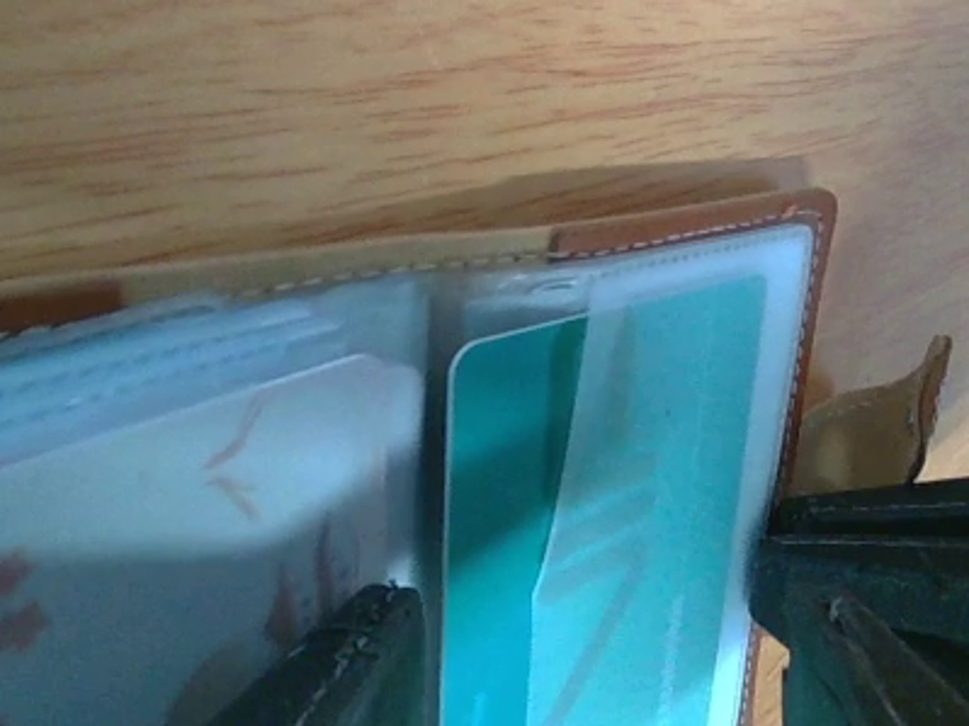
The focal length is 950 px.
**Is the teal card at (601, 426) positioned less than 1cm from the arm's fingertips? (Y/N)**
N

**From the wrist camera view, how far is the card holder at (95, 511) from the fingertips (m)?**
0.048

